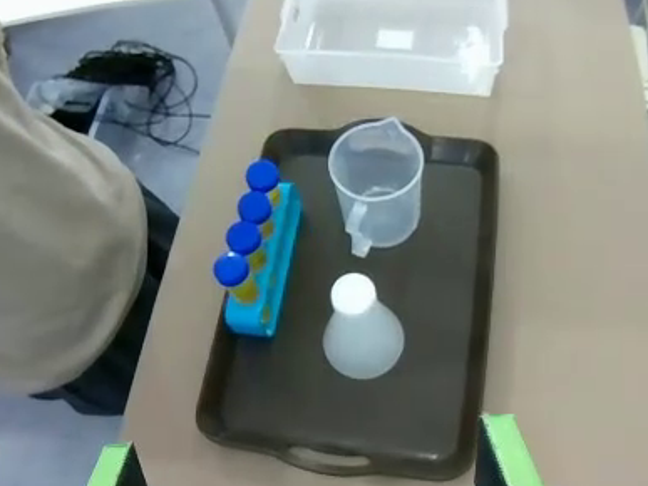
[request] Depth estimate for the spot at pixel 422,193, please. (in centimetres) Digits only.
[reply] 71.4
[request] Determine the distance from the blue rack seen at 270,270 to the spot at pixel 243,215. (in centimetres) Digits only.
[reply] 7.1
[request] camera to the blue rack seen at 270,270 distance pls
(in centimetres) Digits only.
[reply] 63.6
[request] Need the camera-distance difference: the spot at pixel 260,108 minus the spot at pixel 243,215. (in centimetres) Digits only.
[reply] 21.6
